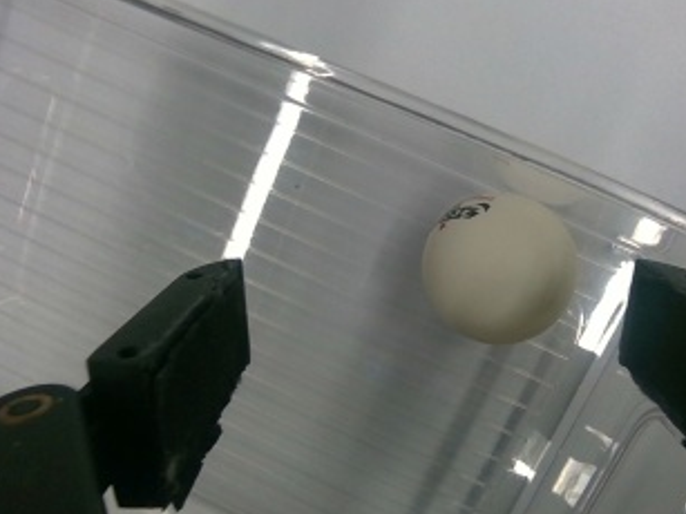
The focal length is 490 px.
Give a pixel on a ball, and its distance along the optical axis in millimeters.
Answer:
[499, 269], 112 millimeters

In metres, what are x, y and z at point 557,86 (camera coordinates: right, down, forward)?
(0.065, -0.051, 0.139)

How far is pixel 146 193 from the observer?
0.576 ft

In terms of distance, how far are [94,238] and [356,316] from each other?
9.9 centimetres

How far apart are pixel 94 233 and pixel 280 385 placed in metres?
0.086

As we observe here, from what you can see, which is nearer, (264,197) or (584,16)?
(584,16)

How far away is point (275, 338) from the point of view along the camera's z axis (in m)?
0.173

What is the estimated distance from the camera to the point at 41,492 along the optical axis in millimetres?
52

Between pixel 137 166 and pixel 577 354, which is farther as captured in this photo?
pixel 137 166

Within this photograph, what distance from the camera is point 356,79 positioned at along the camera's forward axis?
6.01 inches

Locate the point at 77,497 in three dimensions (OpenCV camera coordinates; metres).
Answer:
(-0.026, 0.024, 0.051)

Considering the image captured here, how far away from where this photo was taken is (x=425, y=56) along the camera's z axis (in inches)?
5.78

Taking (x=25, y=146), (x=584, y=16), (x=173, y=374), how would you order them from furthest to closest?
(x=25, y=146) → (x=584, y=16) → (x=173, y=374)

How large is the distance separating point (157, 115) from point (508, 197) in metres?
0.121

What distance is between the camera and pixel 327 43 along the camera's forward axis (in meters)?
0.153

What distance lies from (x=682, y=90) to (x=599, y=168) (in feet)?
0.104

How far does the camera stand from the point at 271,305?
17.1 centimetres

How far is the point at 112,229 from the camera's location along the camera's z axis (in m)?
0.181
